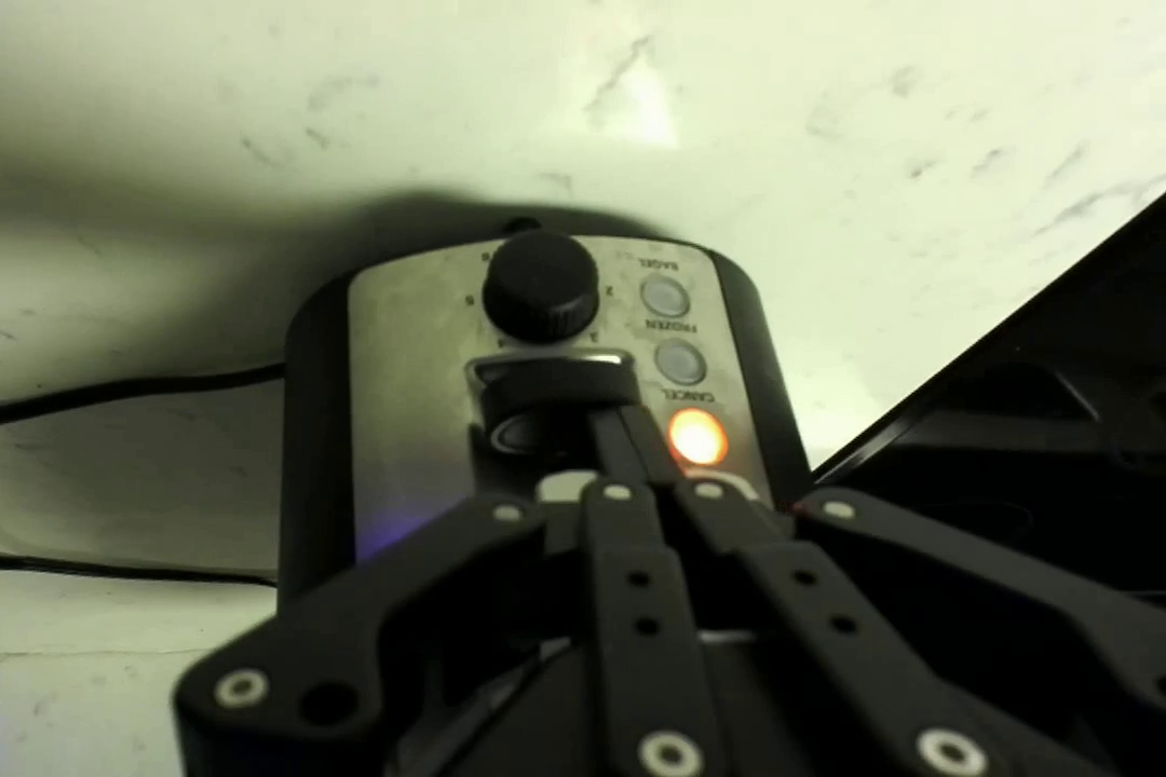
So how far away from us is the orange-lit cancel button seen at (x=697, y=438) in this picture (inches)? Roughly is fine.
7 in
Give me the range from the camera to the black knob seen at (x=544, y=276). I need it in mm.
194 mm
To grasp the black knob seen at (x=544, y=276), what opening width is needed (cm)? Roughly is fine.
3 cm
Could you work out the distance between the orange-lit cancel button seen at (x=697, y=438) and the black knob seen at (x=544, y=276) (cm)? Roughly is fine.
5 cm
